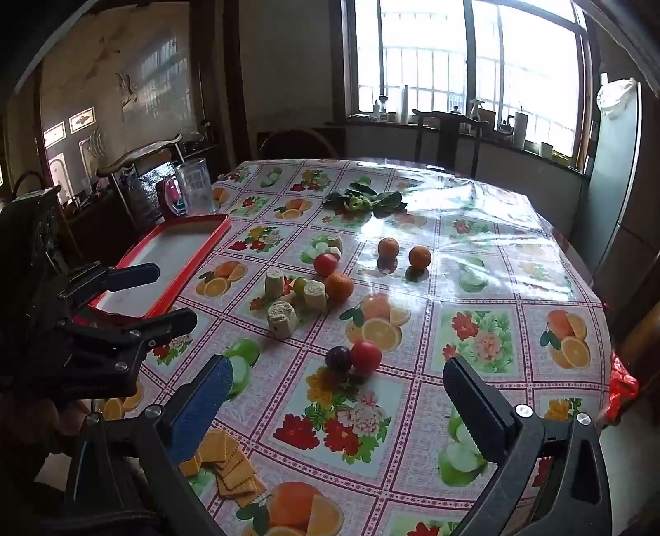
Who's farther from the camera here, the red tomato at (365, 354) or the red-rimmed tray at (180, 244)?
Options: the red tomato | the red-rimmed tray
the red-rimmed tray
Jaw opening for the red tomato at (365, 354) in metres?
0.03 meters
How long would a straight line from the red tomato at (365, 354) to the red-rimmed tray at (180, 244) be?
Options: 0.32 meters | 0.45 meters
0.45 meters
